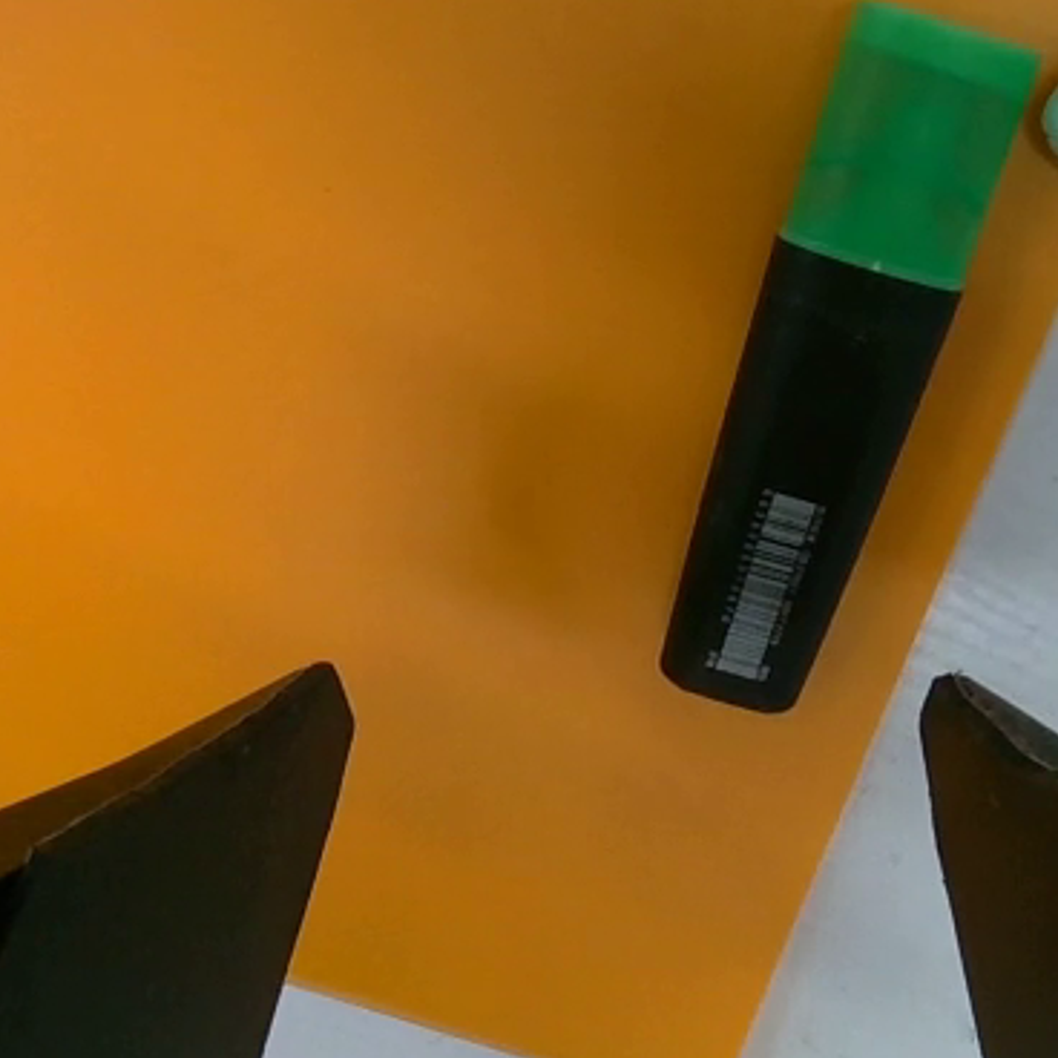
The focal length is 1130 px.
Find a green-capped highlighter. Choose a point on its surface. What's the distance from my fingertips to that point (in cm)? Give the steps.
Where the fingertips would meet: at (631, 697), depth ~ 14.9 cm
Green-capped highlighter: at (930, 96), depth ~ 14.6 cm
Ahead = object depth - fingertip depth = 14.6 - 14.9 = -0.3 cm
Right of the fingertips ~ 3.9 cm
Down from the fingertips ~ -7.9 cm
Total distance = sqrt(ahead**2 + right**2 + down**2) = sqrt((-0.3)**2 + 3.9**2 + (-7.9)**2) = 8.8 cm
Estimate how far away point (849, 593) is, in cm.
18.8
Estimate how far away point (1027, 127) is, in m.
0.158
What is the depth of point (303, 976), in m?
0.230
